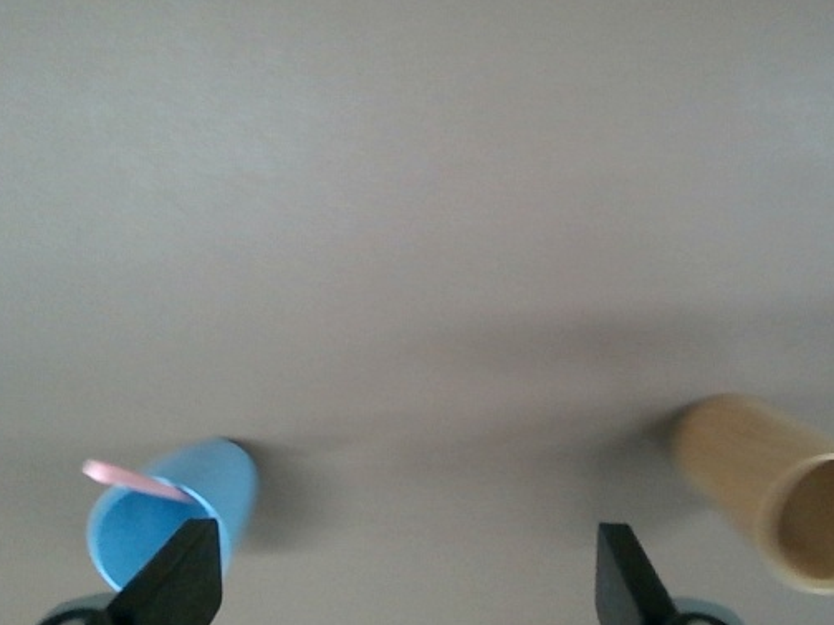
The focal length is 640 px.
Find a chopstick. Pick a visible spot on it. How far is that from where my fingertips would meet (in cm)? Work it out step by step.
Where the fingertips would meet: pixel (415, 536), depth ≈ 16.4 cm
Chopstick: pixel (136, 478), depth ≈ 35.5 cm
Forward = object depth − fingertip depth = 35.5 − 16.4 = 19.1 cm
Right of the fingertips ≈ -16.8 cm
Down from the fingertips ≈ 3.8 cm
Straight-line distance = √(forward² + right² + down²) = √(19.1² + (-16.8)² + 3.8²) = 25.7 cm
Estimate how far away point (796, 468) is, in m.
0.347
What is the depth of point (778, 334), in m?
0.466
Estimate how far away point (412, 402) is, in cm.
46.7
